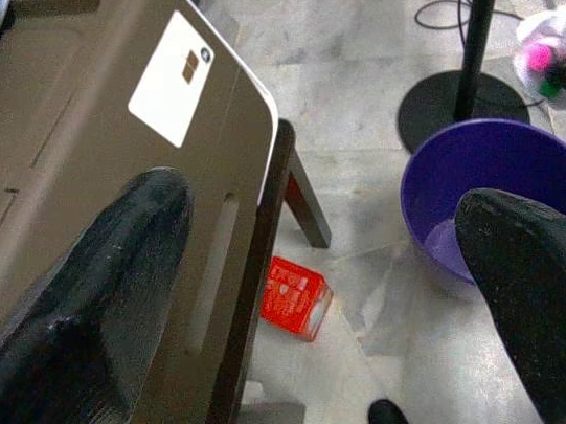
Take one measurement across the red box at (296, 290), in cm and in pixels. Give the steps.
Physical span ≈ 11.3 cm
Edge pixels: (281, 329), (306, 268)
Span in the image = √((306 - 281)² + (329 - 268)²) = 66 px
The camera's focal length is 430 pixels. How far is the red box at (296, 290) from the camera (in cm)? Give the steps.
Depth = focal length · physical span / span in the image = 430 · 11.3 / 66 = 73.6 cm
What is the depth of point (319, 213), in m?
0.806
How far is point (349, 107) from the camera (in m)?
1.056
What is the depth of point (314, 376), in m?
0.803
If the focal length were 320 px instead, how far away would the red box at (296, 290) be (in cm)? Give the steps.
Depth = focal length · physical span / span in the image = 320 · 11.3 / 66 = 54.8 cm
